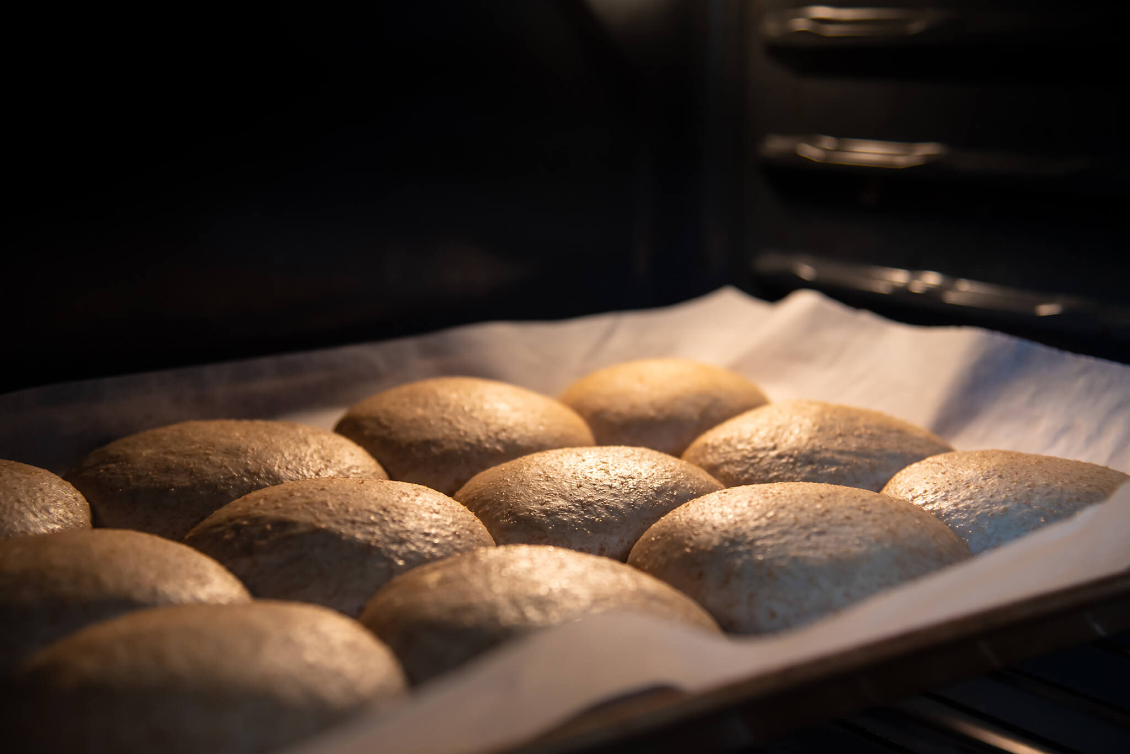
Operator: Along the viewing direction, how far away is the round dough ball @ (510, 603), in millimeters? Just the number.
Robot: 388
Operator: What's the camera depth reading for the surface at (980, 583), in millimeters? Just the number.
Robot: 386
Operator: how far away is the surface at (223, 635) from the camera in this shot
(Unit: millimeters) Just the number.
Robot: 361
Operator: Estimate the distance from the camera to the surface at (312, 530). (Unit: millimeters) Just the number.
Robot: 440
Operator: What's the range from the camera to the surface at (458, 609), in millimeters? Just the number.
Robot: 387
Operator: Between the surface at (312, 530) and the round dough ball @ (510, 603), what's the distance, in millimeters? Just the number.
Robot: 83
